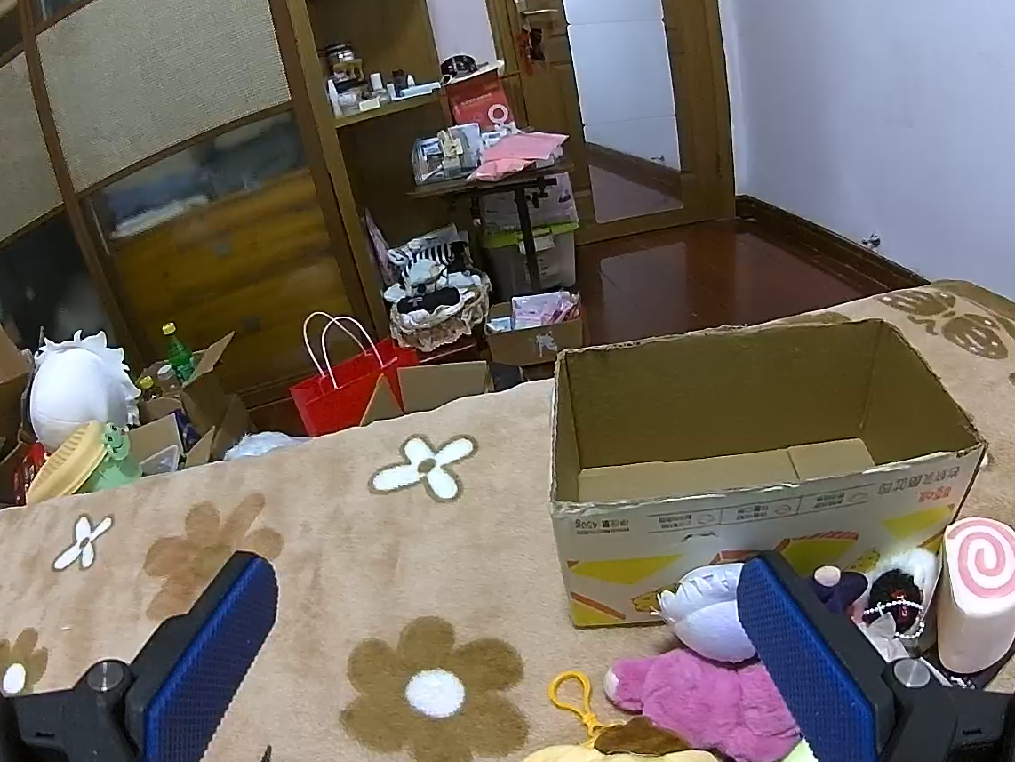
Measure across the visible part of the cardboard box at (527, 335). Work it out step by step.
Physical size ≈ 24.7 cm
Opposite edges: (485, 332), (584, 340)
Size in the image = √((584 - 485)² + (340 - 332)²) = 99 px
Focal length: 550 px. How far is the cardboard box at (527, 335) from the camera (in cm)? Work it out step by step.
Distance = focal length × physical size / size in the image = 550 × 24.7 / 99 = 137.2 cm
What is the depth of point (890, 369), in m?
0.32
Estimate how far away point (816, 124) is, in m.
1.52
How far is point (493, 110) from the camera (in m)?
1.58
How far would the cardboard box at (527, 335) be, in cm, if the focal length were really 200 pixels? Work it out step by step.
Distance = focal length × physical size / size in the image = 200 × 24.7 / 99 = 49.9 cm
